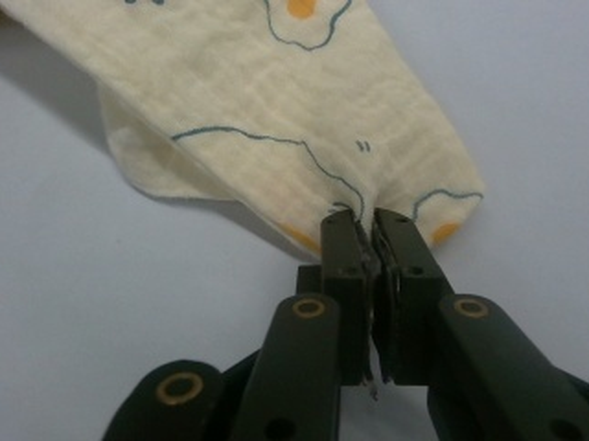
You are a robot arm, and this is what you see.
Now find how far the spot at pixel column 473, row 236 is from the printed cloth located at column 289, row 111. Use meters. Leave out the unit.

0.065

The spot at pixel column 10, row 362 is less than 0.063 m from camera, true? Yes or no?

No.

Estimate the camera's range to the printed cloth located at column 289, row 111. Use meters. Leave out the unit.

0.120

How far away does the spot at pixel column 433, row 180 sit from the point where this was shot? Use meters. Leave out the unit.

0.102

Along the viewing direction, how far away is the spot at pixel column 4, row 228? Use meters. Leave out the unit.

0.133

